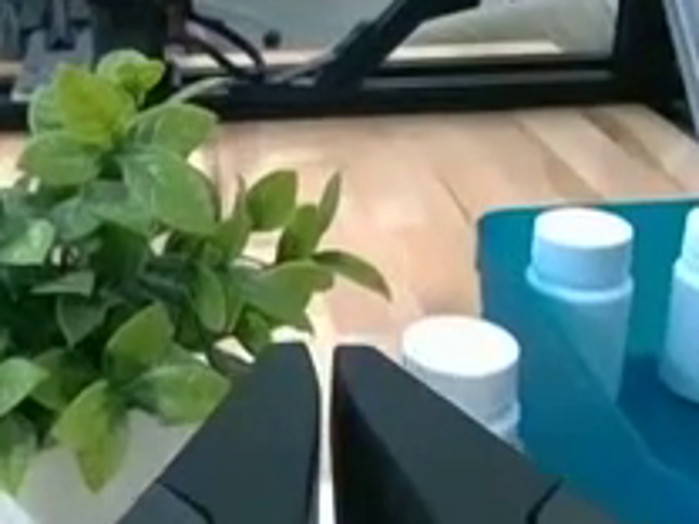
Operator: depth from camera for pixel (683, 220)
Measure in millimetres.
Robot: Somewhere near 473 millimetres.
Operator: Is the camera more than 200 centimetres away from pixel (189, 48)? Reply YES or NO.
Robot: NO.
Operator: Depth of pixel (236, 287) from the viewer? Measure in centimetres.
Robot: Looks like 27.8 centimetres.
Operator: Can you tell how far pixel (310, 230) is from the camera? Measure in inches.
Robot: 12.7 inches from the camera.
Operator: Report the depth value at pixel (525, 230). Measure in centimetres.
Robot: Around 45.4 centimetres.
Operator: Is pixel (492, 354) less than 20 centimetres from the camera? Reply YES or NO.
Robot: NO.
